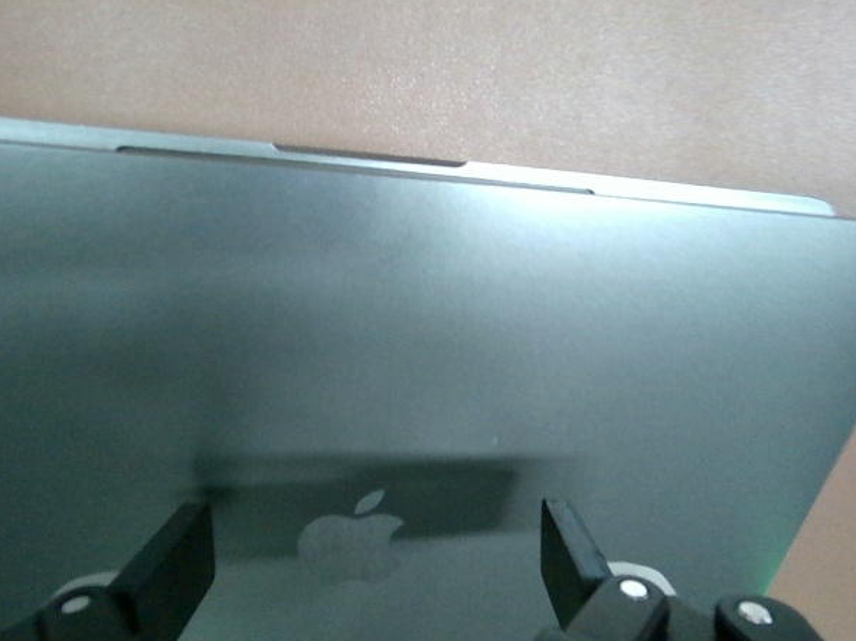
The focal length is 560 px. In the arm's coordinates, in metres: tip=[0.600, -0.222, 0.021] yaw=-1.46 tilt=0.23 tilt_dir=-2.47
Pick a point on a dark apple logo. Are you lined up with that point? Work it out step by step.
Dark apple logo: at (342, 548)
Where the gripper would land: (380, 511)
Gap right in the picture ~ -0.011 m
Gap up in the picture ~ -0.012 m
Picture right, in the arm's axes = (cos(yaw), sin(yaw)) = (cos(-1.46), sin(-1.46)) = (0.111, -0.994)
Picture up, in the arm's axes = (-sin(yaw), cos(yaw)) = (0.994, 0.111)
Move = gap right * picture right + gap up * picture up = -0.011 * (0.111, -0.994) + (-0.012) * (0.994, 0.111) = (-0.013, 0.010) m
Target = tip + move = (0.600, -0.222) + (-0.013, 0.010) = (0.587, -0.212) m
Length of the move = sqrt((-0.013)**2 + 0.010**2) = 0.016 m
Lined up (within 0.02 m)? 0.016 < 0.02, so yes
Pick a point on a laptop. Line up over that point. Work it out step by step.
Laptop: at (363, 353)
Where the gripper would land: (380, 511)
Gap right in the picture ~ -0.002 m
Gap up in the picture ~ 0.051 m
Picture right, in the arm's axes = (cos(yaw), sin(yaw)) = (cos(-1.46), sin(-1.46)) = (0.111, -0.994)
Picture up, in the arm's axes = (-sin(yaw), cos(yaw)) = (0.994, 0.111)
Move = gap right * picture right + gap up * picture up = -0.002 * (0.111, -0.994) + 0.051 * (0.994, 0.111) = (0.050, 0.008) m
Target = tip + move = (0.600, -0.222) + (0.050, 0.008) = (0.650, -0.214) m
Length of the move = sqrt(0.050**2 + 0.008**2) = 0.051 m
Lined up to begin with (within 0.02 m)? 0.051 >= 0.02, so no
